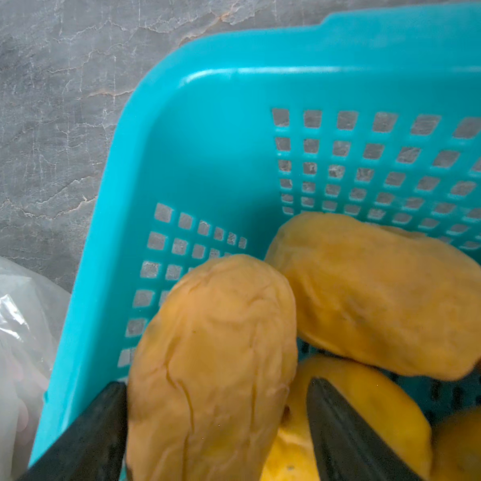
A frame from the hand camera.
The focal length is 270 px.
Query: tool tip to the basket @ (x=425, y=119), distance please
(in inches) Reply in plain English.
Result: Around 4.1 inches, I'd say.
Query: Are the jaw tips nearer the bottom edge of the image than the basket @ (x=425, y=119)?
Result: Yes.
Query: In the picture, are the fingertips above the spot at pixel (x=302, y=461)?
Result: Yes.
